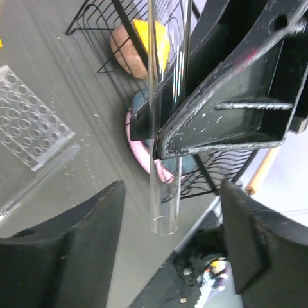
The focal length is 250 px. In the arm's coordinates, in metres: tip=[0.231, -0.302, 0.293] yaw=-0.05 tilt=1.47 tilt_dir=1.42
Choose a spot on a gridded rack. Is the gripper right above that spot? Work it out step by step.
Gridded rack: pixel (15, 115)
Going straight down, the gripper lands at: (17, 250)
Gap right in the image ≈ -0.064 m
Gap up in the image ≈ 0.169 m
Image right, in the arm's axes = (cos(yaw), sin(yaw)) = (cos(-0.05), sin(-0.05)) = (0.999, -0.050)
Image up, in the arm's axes = (-sin(yaw), cos(yaw)) = (0.050, 0.999)
Move = gap right · image right + gap up · image up = -0.064 · (0.999, -0.050) + 0.169 · (0.050, 0.999) = (-0.055, 0.172) m
Target = tip + move = (0.231, -0.302) + (-0.055, 0.172) = (0.176, -0.130) m
Distance to move = √((-0.055)² + 0.172²) = 0.181 m
Lined up (within 0.02 m)? 0.181 ≥ 0.02, so no
